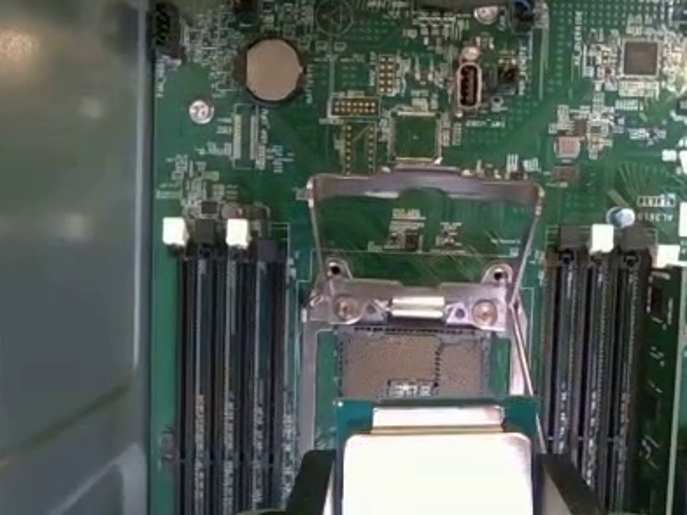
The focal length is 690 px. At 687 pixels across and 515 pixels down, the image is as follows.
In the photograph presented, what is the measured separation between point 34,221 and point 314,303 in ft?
0.310

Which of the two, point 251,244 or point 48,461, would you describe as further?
point 251,244

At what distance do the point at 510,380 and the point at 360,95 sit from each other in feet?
0.359

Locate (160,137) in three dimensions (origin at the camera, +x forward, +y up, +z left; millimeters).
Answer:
(240, 41, 62)

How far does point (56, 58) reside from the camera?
178 millimetres

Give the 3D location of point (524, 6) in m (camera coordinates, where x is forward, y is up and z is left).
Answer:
(0.210, 0.078, -0.056)

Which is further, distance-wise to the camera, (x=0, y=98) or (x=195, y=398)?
(x=195, y=398)

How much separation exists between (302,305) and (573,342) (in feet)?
0.305

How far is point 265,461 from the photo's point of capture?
9.55 inches

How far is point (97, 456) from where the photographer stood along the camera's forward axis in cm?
21.2

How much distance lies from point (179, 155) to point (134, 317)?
57 mm

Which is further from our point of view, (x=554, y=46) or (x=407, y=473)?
(x=554, y=46)

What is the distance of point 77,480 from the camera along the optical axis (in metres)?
0.200

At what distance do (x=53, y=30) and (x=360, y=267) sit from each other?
0.116 m

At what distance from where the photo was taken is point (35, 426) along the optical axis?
175mm

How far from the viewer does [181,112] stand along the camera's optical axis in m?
0.239

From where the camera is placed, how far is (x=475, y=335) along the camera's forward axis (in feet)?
0.754

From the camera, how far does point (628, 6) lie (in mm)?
223

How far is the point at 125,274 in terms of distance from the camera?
0.227m

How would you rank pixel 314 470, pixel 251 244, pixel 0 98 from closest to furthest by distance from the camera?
pixel 314 470 < pixel 0 98 < pixel 251 244

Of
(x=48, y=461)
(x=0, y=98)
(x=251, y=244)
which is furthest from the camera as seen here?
(x=251, y=244)

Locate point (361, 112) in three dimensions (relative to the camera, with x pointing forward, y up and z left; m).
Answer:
(0.233, 0.049, -0.006)

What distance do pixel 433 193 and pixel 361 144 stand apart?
0.029 m
